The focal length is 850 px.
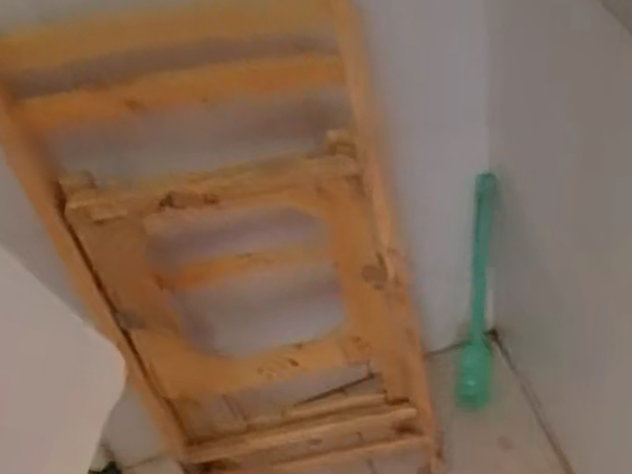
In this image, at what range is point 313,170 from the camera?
1.02 m

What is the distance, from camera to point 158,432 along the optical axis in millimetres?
1337

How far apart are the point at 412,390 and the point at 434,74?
1.585ft

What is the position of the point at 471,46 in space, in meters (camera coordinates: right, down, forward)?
(0.212, -0.257, 1.152)

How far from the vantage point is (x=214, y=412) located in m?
1.30

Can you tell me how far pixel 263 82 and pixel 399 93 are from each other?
293 mm

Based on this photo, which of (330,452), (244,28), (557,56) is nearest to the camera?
(244,28)

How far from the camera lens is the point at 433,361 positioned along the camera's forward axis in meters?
1.46

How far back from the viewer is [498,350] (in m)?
1.49

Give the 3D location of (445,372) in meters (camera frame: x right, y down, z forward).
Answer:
(0.223, 0.236, 1.448)

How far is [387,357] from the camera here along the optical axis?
1308 mm

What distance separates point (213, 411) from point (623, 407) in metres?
0.67

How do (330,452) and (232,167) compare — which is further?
(330,452)

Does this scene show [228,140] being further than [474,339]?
No

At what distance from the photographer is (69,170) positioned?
1.04 meters

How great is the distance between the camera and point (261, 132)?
1.03 m

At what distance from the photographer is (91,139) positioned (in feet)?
3.38

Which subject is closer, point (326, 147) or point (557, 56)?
point (326, 147)

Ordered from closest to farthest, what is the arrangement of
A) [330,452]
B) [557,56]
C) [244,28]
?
1. [244,28]
2. [557,56]
3. [330,452]

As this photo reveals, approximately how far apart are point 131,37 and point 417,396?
0.67 meters

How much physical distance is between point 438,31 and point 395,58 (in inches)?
3.06

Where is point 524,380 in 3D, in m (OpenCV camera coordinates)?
(0.363, 0.252, 1.439)

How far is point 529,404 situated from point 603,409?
0.420 ft
